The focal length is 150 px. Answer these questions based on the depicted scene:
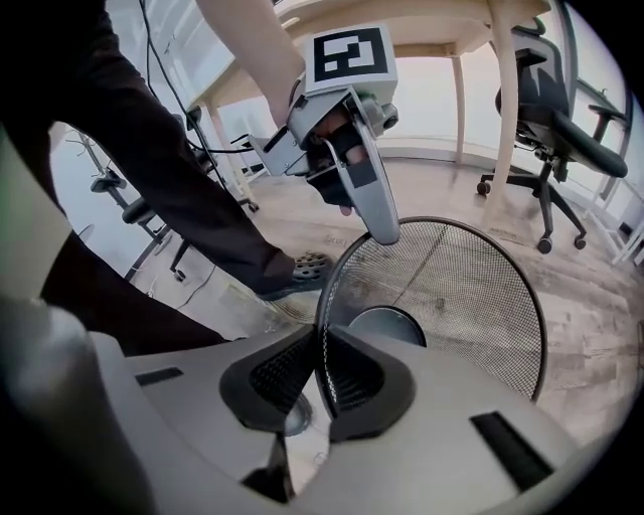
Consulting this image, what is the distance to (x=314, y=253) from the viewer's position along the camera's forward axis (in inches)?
18.53

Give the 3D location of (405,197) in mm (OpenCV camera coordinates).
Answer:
(380, -264, 630)

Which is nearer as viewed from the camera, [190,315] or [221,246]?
[221,246]

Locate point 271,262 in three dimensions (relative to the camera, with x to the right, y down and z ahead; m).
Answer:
(-0.136, 0.020, 0.386)

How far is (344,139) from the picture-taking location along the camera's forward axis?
101mm

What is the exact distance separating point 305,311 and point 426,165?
3.583 ft

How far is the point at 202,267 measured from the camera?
69.5 centimetres

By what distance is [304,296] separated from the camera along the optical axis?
460 millimetres

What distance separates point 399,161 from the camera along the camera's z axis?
887 mm

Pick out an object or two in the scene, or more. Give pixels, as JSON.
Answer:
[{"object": "rim wire", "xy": [320, 347]}]

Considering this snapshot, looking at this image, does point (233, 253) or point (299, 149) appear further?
point (233, 253)

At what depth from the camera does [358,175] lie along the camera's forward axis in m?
0.100

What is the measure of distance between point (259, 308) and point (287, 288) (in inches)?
5.57

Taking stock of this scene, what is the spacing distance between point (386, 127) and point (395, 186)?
2.275 feet

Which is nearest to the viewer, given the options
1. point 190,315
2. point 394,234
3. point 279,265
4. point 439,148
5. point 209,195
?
point 394,234

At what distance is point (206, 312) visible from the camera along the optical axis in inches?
19.98

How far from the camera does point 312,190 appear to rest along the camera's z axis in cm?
87.9

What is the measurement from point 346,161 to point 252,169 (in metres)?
1.955
